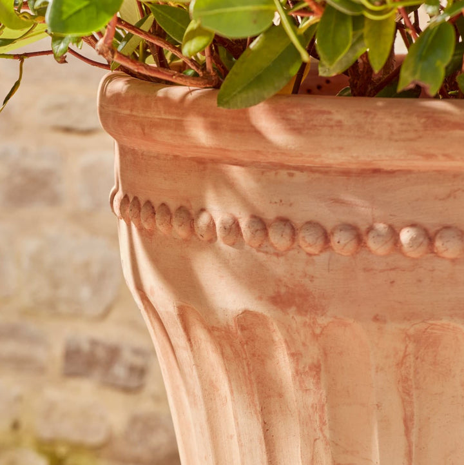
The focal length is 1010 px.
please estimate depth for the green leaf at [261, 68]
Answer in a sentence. From the viewpoint of this photo, the green leaf at [261, 68] is 91.3 centimetres away.
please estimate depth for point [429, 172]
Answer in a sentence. From the viewpoint of this photo, point [429, 172] is 93.6 centimetres away.
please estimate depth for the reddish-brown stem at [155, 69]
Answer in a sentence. From the viewpoint of this photo, the reddish-brown stem at [155, 69] is 98.9 centimetres away.
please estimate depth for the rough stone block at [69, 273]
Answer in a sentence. From the viewpoint of this photo, the rough stone block at [69, 273] is 251.9 centimetres away.
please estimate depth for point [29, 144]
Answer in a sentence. From the viewpoint of this photo, point [29, 144] is 258.4 centimetres away.
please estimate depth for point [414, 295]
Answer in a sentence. From the viewpoint of this photo, point [414, 295] is 95.4 centimetres away.
